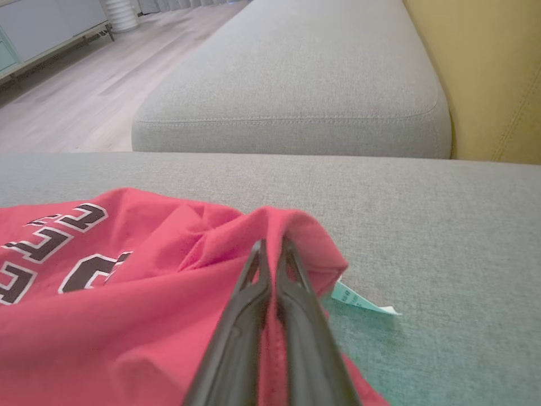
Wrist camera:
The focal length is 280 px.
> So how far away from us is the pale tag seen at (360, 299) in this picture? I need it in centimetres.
15.5 centimetres.
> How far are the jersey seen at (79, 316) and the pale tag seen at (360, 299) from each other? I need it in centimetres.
14.3 centimetres.
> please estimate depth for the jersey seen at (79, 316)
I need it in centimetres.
12.0 centimetres.
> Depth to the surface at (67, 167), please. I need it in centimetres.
34.6 centimetres.
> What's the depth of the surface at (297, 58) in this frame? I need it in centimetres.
51.6 centimetres.
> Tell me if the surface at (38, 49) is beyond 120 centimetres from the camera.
Yes.
